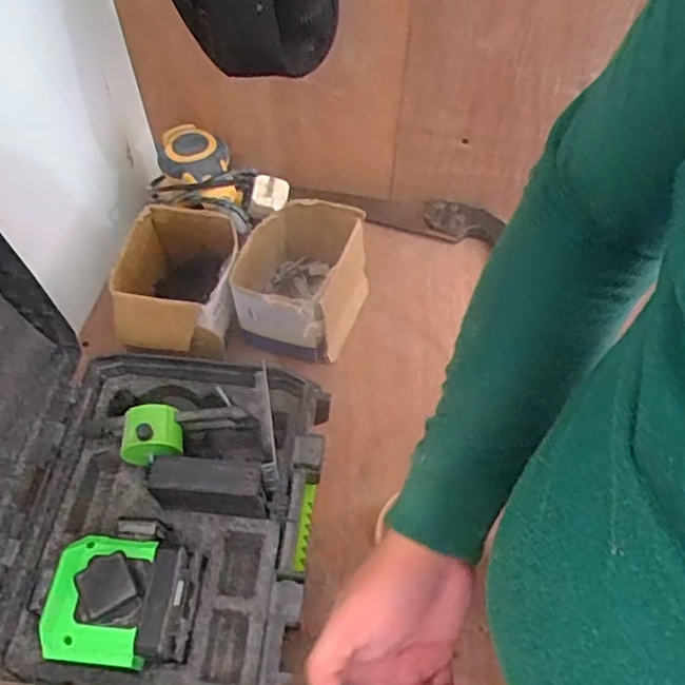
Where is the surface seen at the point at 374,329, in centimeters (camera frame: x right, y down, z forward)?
(3.6, -1.5, 69.8)

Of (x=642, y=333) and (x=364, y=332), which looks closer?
(x=642, y=333)

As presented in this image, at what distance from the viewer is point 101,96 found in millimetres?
730

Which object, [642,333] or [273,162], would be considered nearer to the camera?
[642,333]

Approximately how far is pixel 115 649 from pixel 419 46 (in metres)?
0.594

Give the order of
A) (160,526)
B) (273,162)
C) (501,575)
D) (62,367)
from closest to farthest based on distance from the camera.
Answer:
1. (501,575)
2. (160,526)
3. (62,367)
4. (273,162)

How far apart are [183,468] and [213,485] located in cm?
2.9

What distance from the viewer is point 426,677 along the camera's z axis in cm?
42.5

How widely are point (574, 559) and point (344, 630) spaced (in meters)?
0.173

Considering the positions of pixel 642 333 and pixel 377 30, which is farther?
pixel 377 30

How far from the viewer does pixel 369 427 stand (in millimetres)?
640

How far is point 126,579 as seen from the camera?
0.448m

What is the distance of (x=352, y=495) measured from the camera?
23.82 inches

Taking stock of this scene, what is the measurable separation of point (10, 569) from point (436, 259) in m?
0.538

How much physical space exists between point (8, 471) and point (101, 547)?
0.356ft

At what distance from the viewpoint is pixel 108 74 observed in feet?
2.345

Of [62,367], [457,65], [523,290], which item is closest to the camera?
[523,290]

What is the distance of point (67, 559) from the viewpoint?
18.27 inches

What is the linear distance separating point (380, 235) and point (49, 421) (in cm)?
42.3

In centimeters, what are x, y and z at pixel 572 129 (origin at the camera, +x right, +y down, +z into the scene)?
(13.6, -12.6, 37.0)

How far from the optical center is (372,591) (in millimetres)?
390

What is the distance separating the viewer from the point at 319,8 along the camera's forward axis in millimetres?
544

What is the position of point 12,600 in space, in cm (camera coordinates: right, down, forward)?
(-24.9, 19.4, 47.4)
